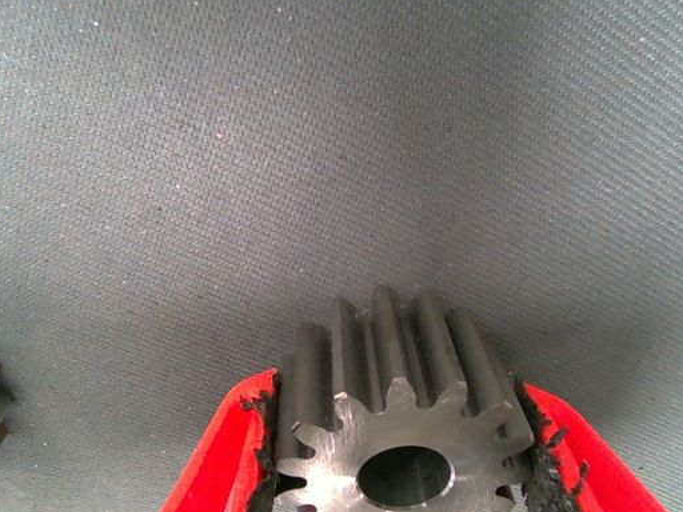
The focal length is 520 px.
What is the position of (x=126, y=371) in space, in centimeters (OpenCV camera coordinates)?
(-4.2, 2.3, 10.1)

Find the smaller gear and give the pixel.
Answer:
(396, 444)

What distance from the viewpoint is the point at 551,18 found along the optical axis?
74 mm

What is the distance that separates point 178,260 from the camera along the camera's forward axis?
90mm

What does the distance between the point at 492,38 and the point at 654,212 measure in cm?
4.3

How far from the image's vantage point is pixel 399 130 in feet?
0.263

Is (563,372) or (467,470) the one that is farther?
(563,372)

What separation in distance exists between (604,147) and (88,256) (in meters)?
0.088

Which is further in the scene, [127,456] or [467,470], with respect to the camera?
[127,456]

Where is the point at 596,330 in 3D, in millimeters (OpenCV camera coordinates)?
(50, 15, 101)

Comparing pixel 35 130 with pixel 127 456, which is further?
pixel 127 456

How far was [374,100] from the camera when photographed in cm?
7.8

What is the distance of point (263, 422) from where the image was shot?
3.18 inches

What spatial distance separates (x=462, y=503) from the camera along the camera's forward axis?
8.2 cm

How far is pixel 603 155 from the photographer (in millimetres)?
84

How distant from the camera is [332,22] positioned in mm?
73

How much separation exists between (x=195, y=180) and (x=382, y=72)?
33 millimetres

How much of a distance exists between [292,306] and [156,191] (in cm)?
3.1
